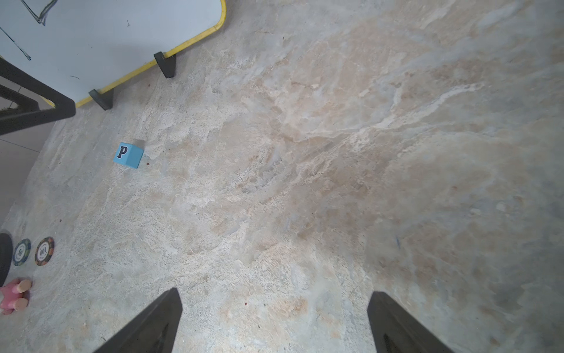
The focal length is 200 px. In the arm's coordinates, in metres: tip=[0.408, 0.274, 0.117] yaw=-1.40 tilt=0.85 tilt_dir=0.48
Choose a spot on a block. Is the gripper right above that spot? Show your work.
Block: at (130, 153)
Spot straight below the gripper: (308, 280)
Gap right in the image ≈ -0.249 m
Gap up in the image ≈ 0.152 m
Image right, in the arm's axes = (cos(yaw), sin(yaw)) = (cos(-1.40), sin(-1.40)) = (0.170, -0.985)
Image up, in the arm's axes = (-sin(yaw), cos(yaw)) = (0.985, 0.170)
Move = gap right × image right + gap up × image up = -0.249 × (0.170, -0.985) + 0.152 × (0.985, 0.170) = (0.107, 0.271) m
Target = tip + move = (0.408, 0.274) + (0.107, 0.271) = (0.515, 0.545) m
Distance to move = √(0.107² + 0.271²) = 0.291 m
Lined up (within 0.02 m)? 0.291 ≥ 0.02, so no
